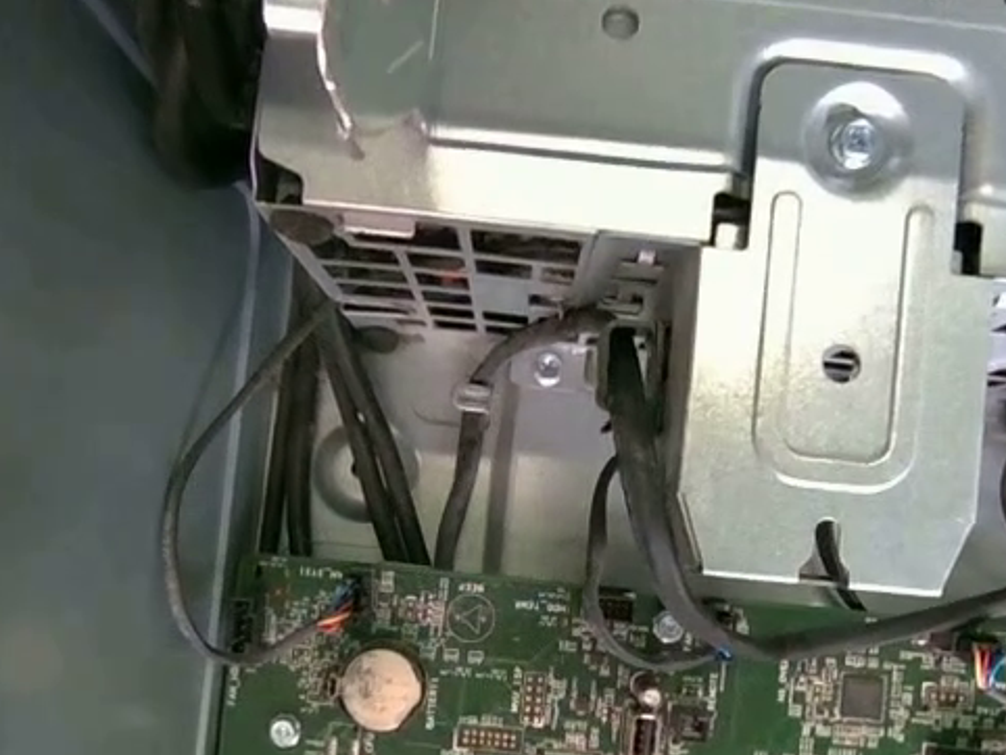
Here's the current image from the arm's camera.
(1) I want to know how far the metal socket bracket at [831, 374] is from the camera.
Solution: Roughly 13.1 cm.
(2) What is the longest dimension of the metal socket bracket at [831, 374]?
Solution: Best guess, 7.3 cm.
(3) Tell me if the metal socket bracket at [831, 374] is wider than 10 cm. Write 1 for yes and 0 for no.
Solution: 0
